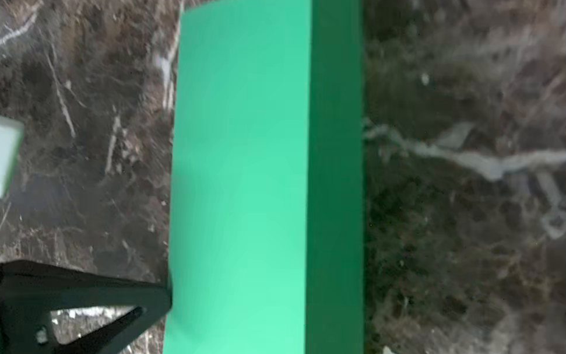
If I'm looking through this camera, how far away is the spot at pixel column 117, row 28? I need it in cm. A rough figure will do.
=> The spot at pixel column 117, row 28 has a depth from the camera of 28 centimeters.
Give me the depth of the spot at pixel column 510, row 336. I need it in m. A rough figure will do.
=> In this image, the depth of the spot at pixel column 510, row 336 is roughly 0.13 meters.
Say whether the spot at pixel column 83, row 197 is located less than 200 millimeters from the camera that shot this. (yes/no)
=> No
